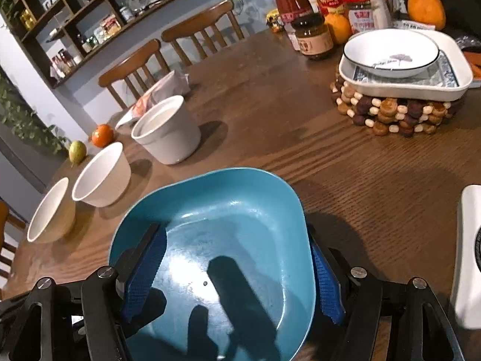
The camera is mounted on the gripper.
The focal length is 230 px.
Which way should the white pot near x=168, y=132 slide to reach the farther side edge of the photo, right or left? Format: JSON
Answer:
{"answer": "right"}
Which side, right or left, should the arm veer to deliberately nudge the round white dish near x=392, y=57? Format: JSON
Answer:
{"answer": "right"}
